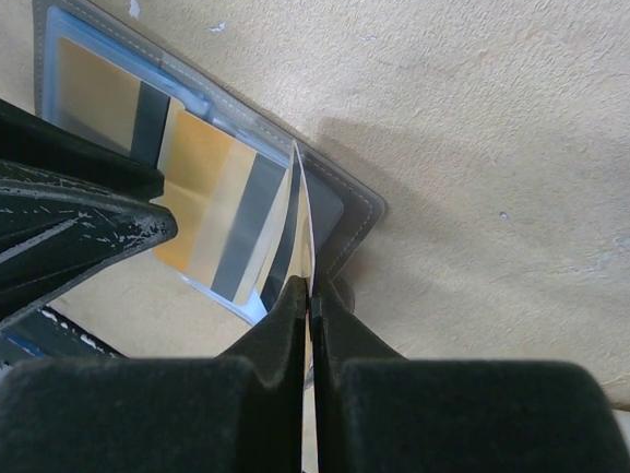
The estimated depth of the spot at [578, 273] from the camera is 142 millimetres.
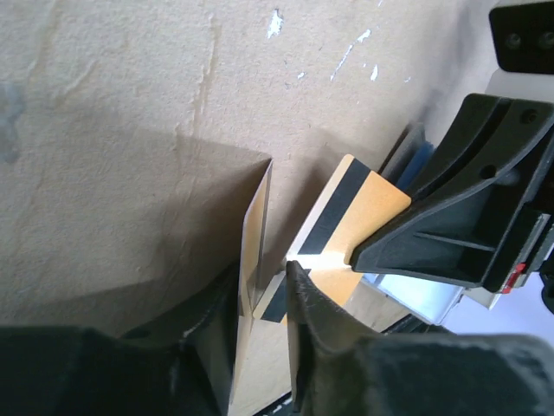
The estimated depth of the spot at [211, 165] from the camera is 117 millimetres.
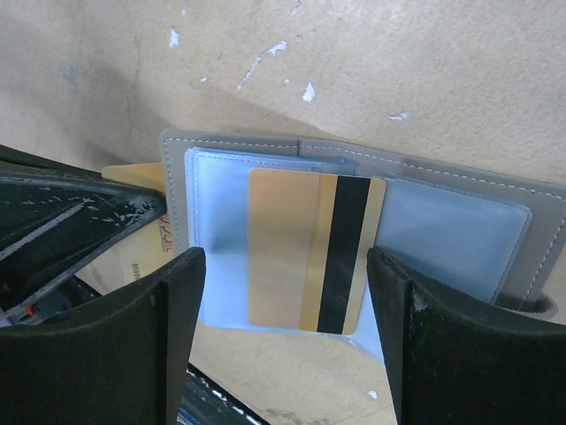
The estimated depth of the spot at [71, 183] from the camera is 146 millimetres.
